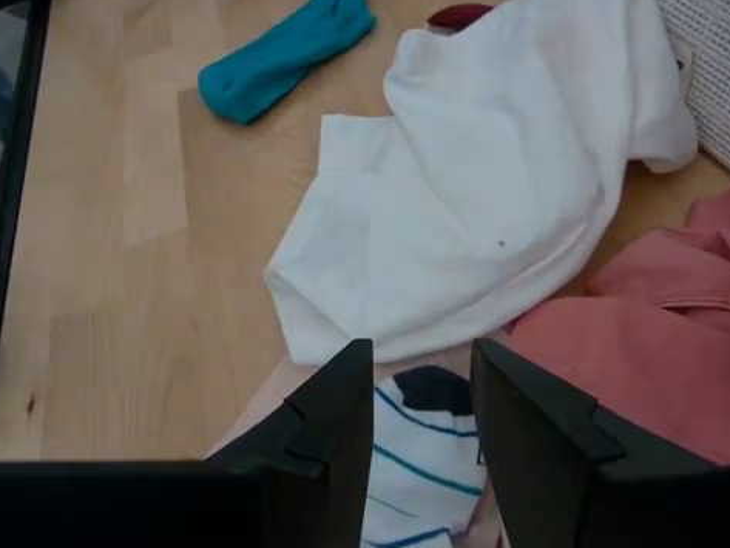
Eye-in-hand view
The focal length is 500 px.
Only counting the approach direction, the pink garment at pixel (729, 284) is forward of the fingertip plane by 88 mm.
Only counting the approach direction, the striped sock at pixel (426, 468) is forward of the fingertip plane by 58 mm.
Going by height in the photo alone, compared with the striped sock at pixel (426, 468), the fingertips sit higher.
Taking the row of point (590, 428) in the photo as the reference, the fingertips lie above it.
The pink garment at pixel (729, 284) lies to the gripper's right.
